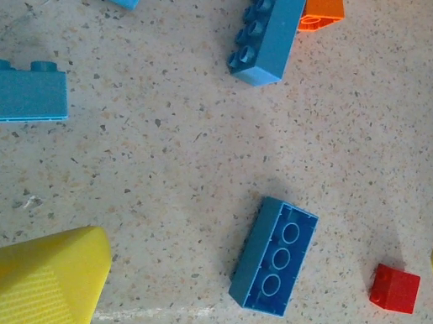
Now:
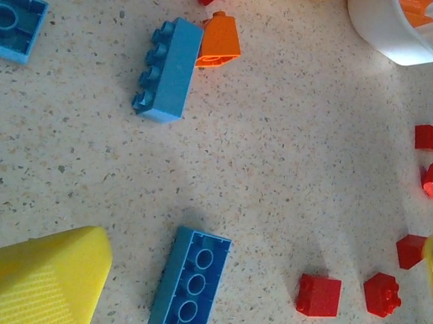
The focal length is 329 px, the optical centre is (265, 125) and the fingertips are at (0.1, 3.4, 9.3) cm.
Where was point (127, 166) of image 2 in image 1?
[218, 127]
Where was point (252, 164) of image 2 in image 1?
[339, 141]
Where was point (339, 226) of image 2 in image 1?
[419, 218]
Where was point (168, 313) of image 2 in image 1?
[253, 284]
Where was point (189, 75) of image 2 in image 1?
[292, 34]
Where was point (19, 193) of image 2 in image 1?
[119, 142]
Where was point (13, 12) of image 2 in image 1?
out of view
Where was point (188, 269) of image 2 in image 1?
[273, 241]
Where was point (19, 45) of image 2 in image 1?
out of view
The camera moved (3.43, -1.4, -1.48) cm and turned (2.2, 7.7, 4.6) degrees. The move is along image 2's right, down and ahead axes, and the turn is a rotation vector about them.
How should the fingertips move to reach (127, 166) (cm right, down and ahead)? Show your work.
Same point in image 1: (218, 127)
Lens distortion: small
Without the rotation = (218, 127) rotated by (-2.2, -7.7, -4.6) degrees = (173, 146)
Disparity in x = 173 - 127 = 46 px
Pixels from centre = 173 - 265 = -92 px
Depth = (focal length · move right - pixels from centre · move ahead) / disparity = (329 · 3.43 - (-92) · (-1.48)) / 46 = (1128.47 - 136.16) / 46 = 992.31 / 46 = 21.6 cm
Right of the camera = (x - centre x) · depth / focal length = (127 - 265) · 21.6 / 329 = -9.1 cm
Down from the camera = (y - centre y) · depth / focal length = (166 - 125) · 21.6 / 329 = 2.7 cm
Offset = (right, down, depth) - fingertips = (-9.1, 2.7, 21.6) - (0.1, 3.4, 9.3) = (-9.2, -0.7, 12.3) cm
Between the fingers? no
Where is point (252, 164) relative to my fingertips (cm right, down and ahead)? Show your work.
Same point in image 1: (339, 141)
Lens distortion: small
Without the rotation = (339, 141) rotated by (-2.2, -7.7, -4.6) degrees = (295, 149)
Disparity in x = 295 - 252 = 43 px
Pixels from centre = 295 - 265 = 30 px
Depth = (focal length · move right - pixels from centre · move ahead) / disparity = (329 · 3.43 - 30 · (-1.48)) / 43 = (1128.47 - (-44.4)) / 43 = 1172.87 / 43 = 27.3 cm
Right of the camera = (x - centre x) · depth / focal length = (252 - 265) · 27.3 / 329 = -1.1 cm
Down from the camera = (y - centre y) · depth / focal length = (164 - 125) · 27.3 / 329 = 3.2 cm
Offset = (right, down, depth) - fingertips = (-1.1, 3.2, 27.3) - (0.1, 3.4, 9.3) = (-1.2, -0.2, 18.0) cm
Between the fingers? no
